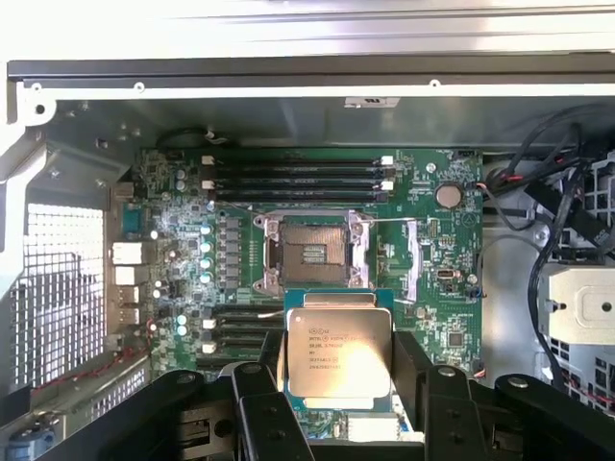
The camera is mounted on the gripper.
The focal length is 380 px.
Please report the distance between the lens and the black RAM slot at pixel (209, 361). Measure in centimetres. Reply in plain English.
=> Somewhere near 32.3cm.
